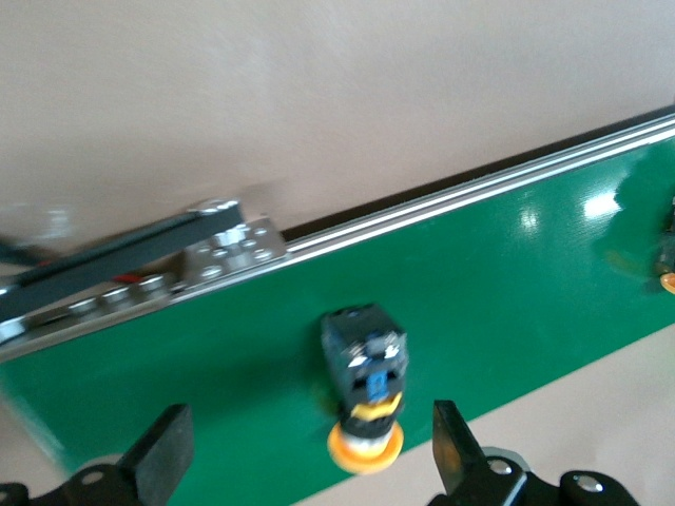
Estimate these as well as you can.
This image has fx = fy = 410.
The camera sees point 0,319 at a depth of 6.3 inches.
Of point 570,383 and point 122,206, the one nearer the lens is point 122,206.
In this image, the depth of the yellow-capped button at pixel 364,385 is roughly 7.6 inches.
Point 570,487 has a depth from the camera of 3.8 inches.
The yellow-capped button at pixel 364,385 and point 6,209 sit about 7.8 inches from each other.
